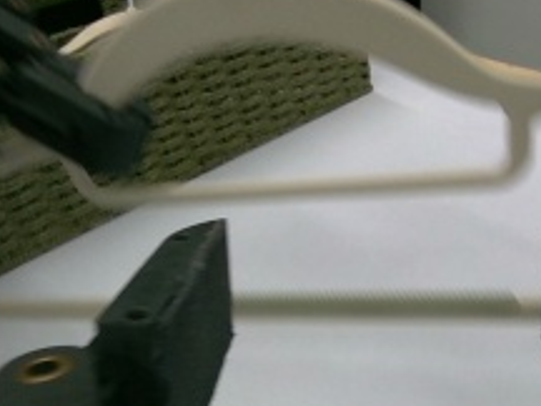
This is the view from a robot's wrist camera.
1. What's the distance to the green basket seen at x=226, y=121 from the camera position, in cm?
44.7 centimetres
2. When you look at this photo, can you tell me which of the two, pixel x=21, y=294 or pixel x=452, y=98, is positioned farther away from the camera that took it?
pixel x=452, y=98
3. If I'm looking through this camera, how far away is pixel x=299, y=229, in cm?
37.1 centimetres
4. Find the depth of pixel x=346, y=204. (in cm)
38.3 centimetres
5. From the viewpoint of this shot, is pixel x=18, y=244 under 30 centimetres away?
no
6. For this image, determine the depth of pixel x=447, y=169. (in cm)
39.2 centimetres
7. Pixel x=487, y=144: more than 28 centimetres from the lens or not?
yes
